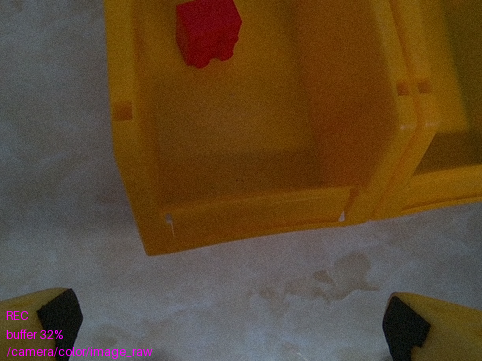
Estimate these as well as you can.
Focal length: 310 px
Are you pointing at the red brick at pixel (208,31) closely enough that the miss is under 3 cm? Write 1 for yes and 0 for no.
0
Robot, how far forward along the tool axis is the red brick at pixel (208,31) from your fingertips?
About 11.9 cm
